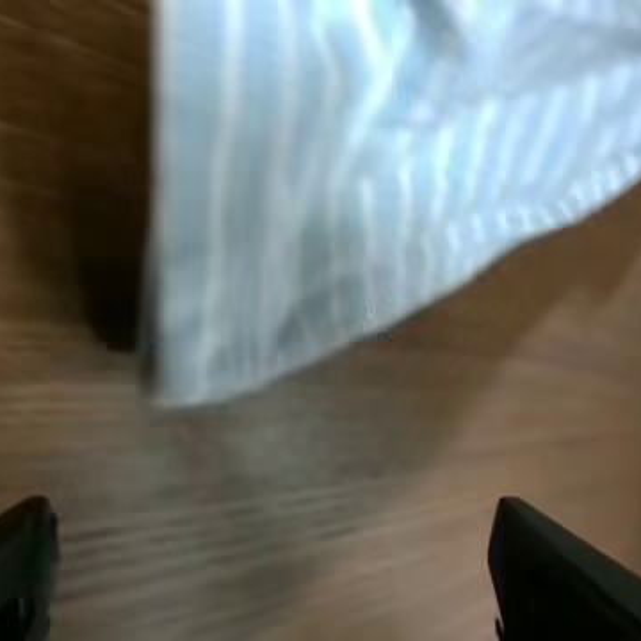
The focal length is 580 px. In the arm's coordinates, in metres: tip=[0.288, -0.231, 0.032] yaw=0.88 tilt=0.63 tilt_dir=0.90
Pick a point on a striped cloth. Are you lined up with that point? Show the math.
Striped cloth: at (394, 134)
Going straight down, the gripper lands at: (154, 401)
Offset right in the image ≈ 0.063 m
Offset up in the image ≈ 0.054 m
Image right, in the arm's axes = (cos(yaw), sin(yaw)) = (cos(0.88), sin(0.88)) = (0.637, 0.771)
Image up, in the arm's axes = (-sin(yaw), cos(yaw)) = (-0.771, 0.637)
Move = offset right * image right + offset up * image up = 0.063 * (0.637, 0.771) + 0.054 * (-0.771, 0.637) = (-0.002, 0.083) m
Goal = tip + move = (0.288, -0.231) + (-0.002, 0.083) = (0.286, -0.148) m
Length of the move = sqrt((-0.002)^2 + 0.083^2) = 0.083 m
Lined up (within 0.02 m)? 0.083 >= 0.02, so no
